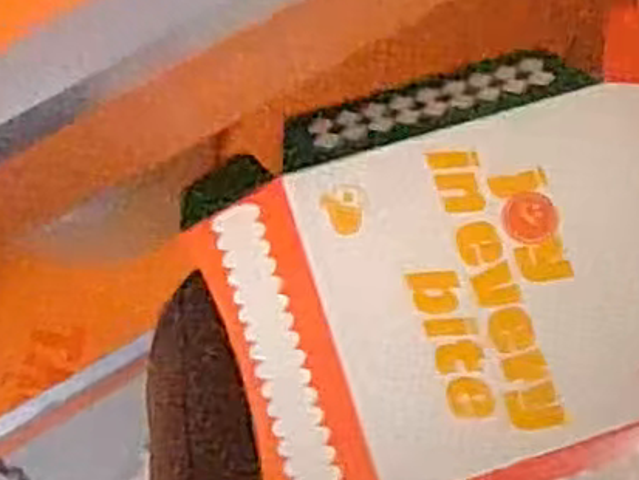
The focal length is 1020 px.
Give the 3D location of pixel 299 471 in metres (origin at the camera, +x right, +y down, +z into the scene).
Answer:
(-0.005, 0.067, 0.295)

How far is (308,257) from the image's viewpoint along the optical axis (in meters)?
0.317

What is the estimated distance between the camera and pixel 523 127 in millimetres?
327

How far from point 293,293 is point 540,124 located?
96 mm

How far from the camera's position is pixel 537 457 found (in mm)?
289

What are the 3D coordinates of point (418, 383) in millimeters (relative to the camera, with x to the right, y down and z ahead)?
(29, 42, 297)

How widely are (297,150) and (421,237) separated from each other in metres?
0.051

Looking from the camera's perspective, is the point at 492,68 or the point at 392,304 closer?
the point at 392,304

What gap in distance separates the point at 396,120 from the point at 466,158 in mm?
28

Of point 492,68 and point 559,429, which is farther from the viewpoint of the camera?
point 492,68

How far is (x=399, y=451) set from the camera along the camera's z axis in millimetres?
291

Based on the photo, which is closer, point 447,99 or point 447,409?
point 447,409

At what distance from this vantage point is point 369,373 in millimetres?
299

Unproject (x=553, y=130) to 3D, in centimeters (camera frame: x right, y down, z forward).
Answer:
(7.5, -3.5, 32.5)

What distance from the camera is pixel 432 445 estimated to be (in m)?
0.291

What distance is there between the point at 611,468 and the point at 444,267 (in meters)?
0.079

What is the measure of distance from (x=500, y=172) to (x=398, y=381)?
7.5 centimetres

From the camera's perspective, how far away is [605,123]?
32.6 cm

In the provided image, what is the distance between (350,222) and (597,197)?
7.8cm

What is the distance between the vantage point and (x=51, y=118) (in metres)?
0.262

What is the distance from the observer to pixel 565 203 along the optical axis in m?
0.315
